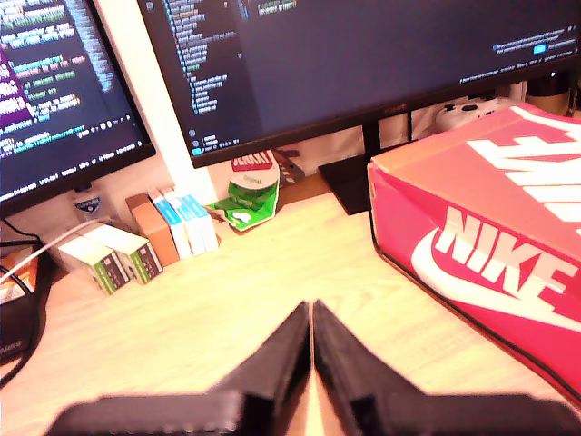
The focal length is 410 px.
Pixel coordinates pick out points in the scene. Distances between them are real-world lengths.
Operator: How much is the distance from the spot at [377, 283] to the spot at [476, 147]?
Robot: 6.7 inches
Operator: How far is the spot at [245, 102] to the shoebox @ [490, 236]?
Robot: 13.0 inches
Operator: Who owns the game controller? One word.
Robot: Unknown
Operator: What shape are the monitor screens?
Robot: The monitor screens are rectangular.
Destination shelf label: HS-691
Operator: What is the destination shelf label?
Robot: The destination shelf label is HS-691.
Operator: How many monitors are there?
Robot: There are two monitors.
